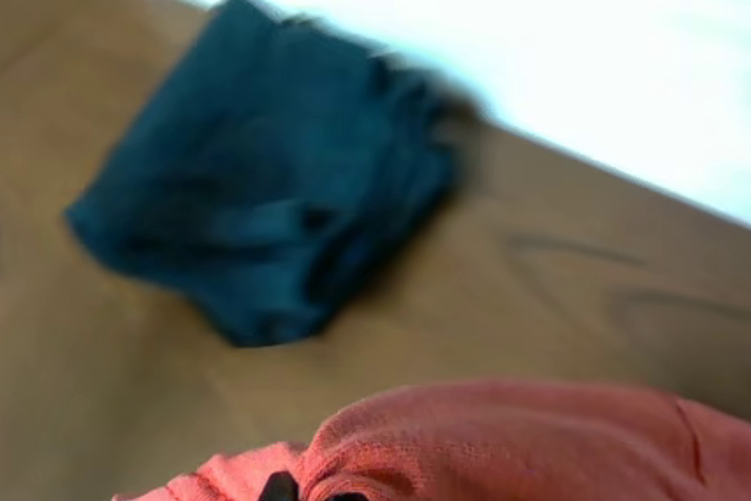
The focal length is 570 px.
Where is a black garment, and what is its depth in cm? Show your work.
Location: (271, 181)
Opposite edges: (186, 292), (368, 50)
Span in pixels = sqrt((368 - 186)^2 + (292 - 50)^2) = 303 px
Real span ≈ 22.9 cm
Distance = focal length * real span / span in pixels = 570 * 22.9 / 303 = 43.1 cm
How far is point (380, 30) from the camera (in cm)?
54.3
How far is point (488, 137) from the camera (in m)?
0.52
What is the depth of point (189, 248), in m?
0.42
